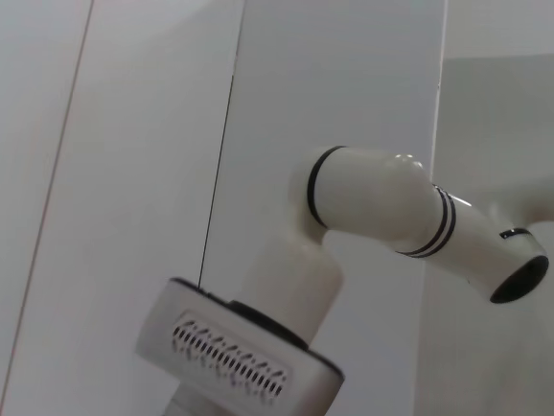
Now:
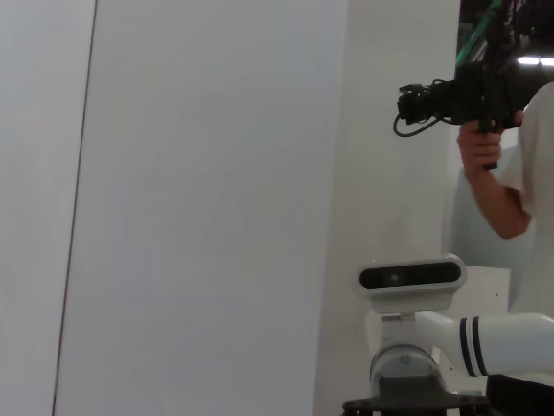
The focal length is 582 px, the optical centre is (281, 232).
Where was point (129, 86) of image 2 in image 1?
[250, 169]
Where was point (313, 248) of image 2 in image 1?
[407, 307]
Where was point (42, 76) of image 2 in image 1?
[180, 160]
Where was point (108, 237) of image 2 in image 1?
[227, 293]
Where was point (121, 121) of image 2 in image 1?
[242, 197]
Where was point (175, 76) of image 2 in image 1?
[287, 159]
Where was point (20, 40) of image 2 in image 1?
[163, 133]
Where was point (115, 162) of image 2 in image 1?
[235, 230]
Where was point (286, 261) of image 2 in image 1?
[380, 318]
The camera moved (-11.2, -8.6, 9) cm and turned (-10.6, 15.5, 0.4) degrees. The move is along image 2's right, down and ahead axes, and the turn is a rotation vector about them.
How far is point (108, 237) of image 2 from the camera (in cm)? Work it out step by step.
Same point in image 1: (227, 293)
Lens distortion: small
With the camera's turn undone = (227, 293) rotated by (10.6, -15.5, -0.4) degrees = (60, 186)
Parallax in y = 186 - 237 = -51 px
Pixels from centre = 186 - 232 = -46 px
Depth = (focal length × move down - pixels from centre × move ahead) / parallax = (582 × (-8.6) - (-46) × 9) / (-51) = (-5005.2 - (-414)) / (-51) = -4591.2 / (-51) = 90.0 cm
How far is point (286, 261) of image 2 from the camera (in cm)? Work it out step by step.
Same point in image 1: (380, 318)
Lens distortion: small
With the camera's turn undone = (380, 318) rotated by (10.6, -15.5, -0.4) degrees = (221, 209)
Parallax in x = 221 - 286 = -65 px
Pixels from centre = 221 - 281 = -60 px
Depth = (focal length × move right - pixels from centre × move ahead) / parallax = (582 × (-11.2) - (-60) × 9) / (-65) = (-6518.4 - (-540)) / (-65) = -5978.4 / (-65) = 92.0 cm
